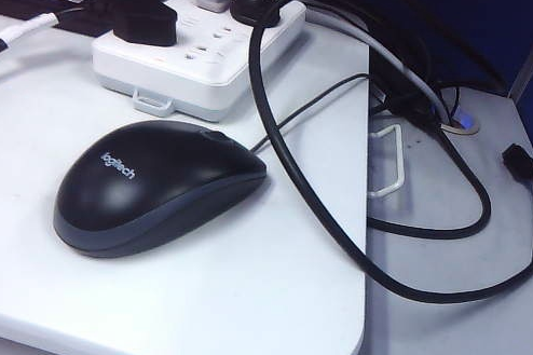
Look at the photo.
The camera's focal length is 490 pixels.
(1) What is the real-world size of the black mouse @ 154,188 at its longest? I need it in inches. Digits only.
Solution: 3.7
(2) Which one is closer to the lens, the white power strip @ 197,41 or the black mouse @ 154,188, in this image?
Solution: black mouse
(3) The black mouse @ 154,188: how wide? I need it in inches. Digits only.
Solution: 2.3
